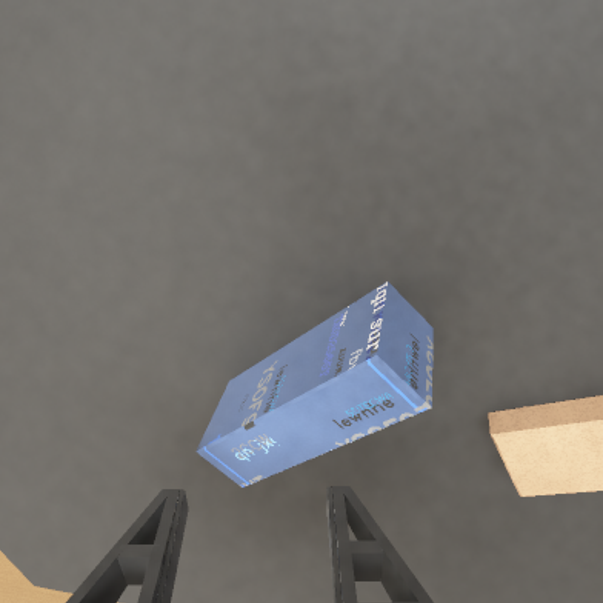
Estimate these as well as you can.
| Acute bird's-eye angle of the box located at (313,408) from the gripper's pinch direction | 45° |
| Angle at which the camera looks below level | 51° |
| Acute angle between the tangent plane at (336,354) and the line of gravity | 0° |
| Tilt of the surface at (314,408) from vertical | 90° |
